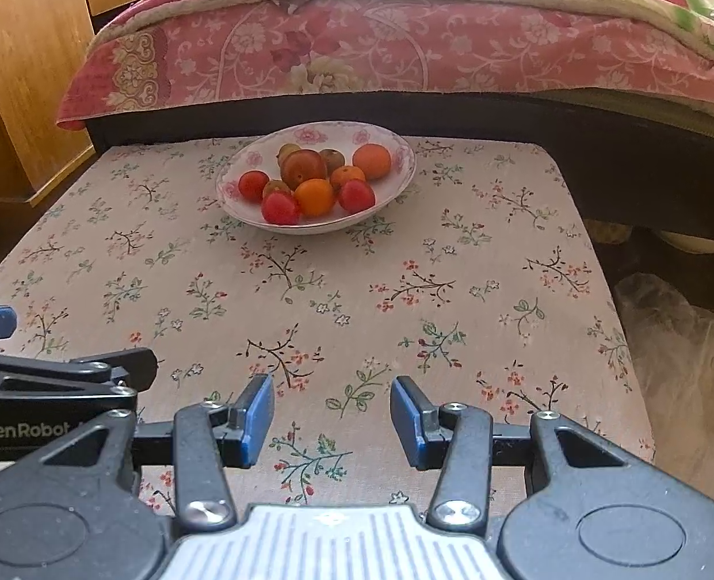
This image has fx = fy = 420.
Prompt: What's the distance from my viewpoint to the surface at (x=636, y=104)?
Response: Approx. 38.5 centimetres.

Prompt: What distance separates the surface at (x=578, y=179) from the surface at (x=501, y=237)?
Response: Approx. 21.1 centimetres.

Prompt: Say the depth of the surface at (x=578, y=179).
Response: Approx. 45.5 centimetres.

